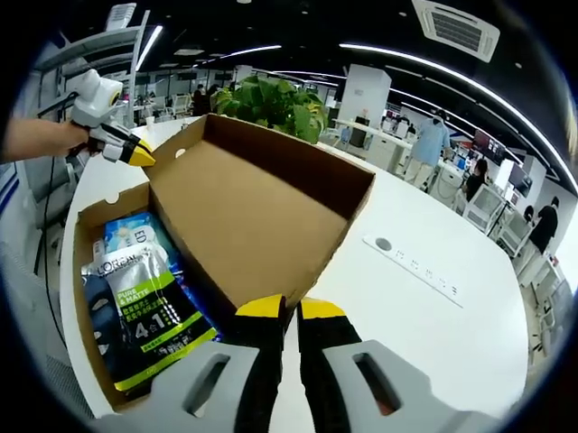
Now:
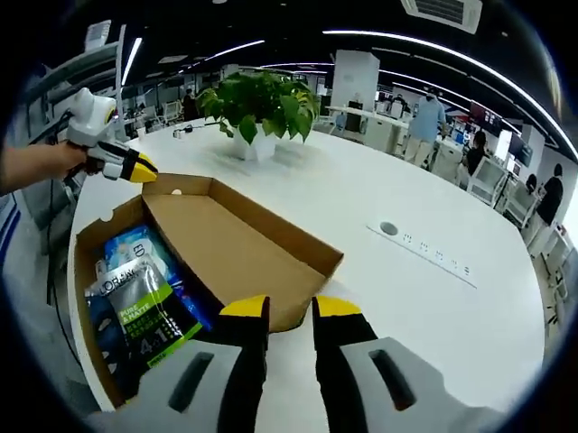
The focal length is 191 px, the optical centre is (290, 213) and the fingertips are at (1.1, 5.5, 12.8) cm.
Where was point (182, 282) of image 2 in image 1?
[183, 272]
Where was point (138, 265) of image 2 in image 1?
[140, 251]
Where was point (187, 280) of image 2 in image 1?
[187, 271]
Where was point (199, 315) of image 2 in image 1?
[197, 304]
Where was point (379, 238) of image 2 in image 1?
[373, 252]
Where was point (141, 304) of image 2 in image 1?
[140, 288]
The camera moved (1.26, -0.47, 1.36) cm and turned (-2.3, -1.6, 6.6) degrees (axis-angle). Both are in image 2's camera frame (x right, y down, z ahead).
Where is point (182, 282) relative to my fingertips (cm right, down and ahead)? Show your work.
In image 1: (183, 272)
Lens distortion: too large to triangulate
Depth by eye: about 18.7 cm
Right of the camera: about -12.5 cm
Down from the camera: about 8.2 cm
Offset = (right, down, depth) - fingertips = (-12.5, 8.2, 18.7) - (1.1, 5.5, 12.8) = (-13.6, 2.7, 5.9) cm
Between the fingers? no
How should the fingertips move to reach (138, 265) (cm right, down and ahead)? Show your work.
In image 1: (140, 251)
Lens distortion: too large to triangulate
Depth by eye: about 17.6 cm
Right of the camera: about -19.0 cm
Down from the camera: about 6.6 cm
Offset = (right, down, depth) - fingertips = (-19.0, 6.6, 17.6) - (1.1, 5.5, 12.8) = (-20.1, 1.1, 4.8) cm
Between the fingers? no
